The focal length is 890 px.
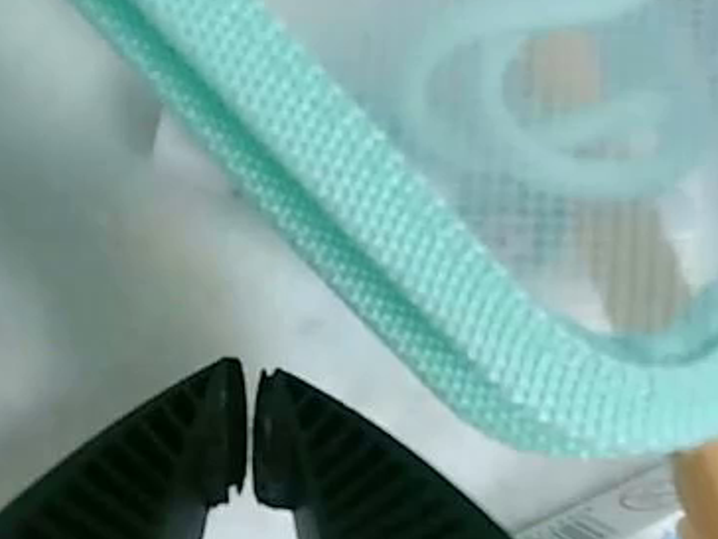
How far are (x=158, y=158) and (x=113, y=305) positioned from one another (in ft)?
0.090

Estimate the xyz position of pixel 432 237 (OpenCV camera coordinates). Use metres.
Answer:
(0.010, -0.004, 0.122)

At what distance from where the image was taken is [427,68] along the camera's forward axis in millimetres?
153

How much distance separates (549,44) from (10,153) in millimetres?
96

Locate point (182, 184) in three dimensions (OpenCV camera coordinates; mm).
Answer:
(-32, -15, 159)

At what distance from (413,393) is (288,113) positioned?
0.064 meters

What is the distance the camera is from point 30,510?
0.100 metres

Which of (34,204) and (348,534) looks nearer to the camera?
(348,534)

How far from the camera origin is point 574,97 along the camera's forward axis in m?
0.158

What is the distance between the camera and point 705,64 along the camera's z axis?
16.5 centimetres

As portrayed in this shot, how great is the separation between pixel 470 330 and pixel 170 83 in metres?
0.054

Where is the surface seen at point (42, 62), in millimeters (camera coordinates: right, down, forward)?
(-56, -37, 156)

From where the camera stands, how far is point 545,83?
157 millimetres

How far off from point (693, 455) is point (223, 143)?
8.7 cm

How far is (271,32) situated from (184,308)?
0.055m

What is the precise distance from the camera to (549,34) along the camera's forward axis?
6.24 inches

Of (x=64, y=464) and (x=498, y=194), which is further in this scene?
(x=498, y=194)

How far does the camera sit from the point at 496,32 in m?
0.157

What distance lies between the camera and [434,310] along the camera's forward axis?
12.1 cm

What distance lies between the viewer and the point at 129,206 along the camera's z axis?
0.515 feet

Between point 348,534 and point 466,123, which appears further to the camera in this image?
point 466,123
